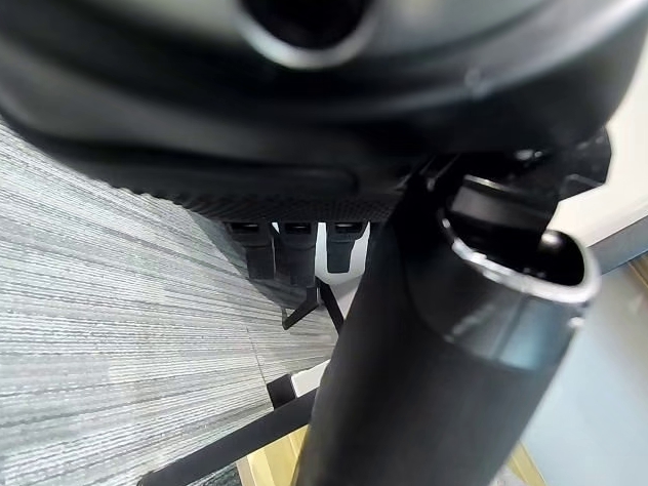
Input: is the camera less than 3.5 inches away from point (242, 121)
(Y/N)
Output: Y
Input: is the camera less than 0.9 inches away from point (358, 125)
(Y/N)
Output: N
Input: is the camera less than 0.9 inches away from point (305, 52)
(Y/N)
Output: N
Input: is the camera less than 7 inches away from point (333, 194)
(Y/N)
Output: Y
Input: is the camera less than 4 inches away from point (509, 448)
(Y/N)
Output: Y
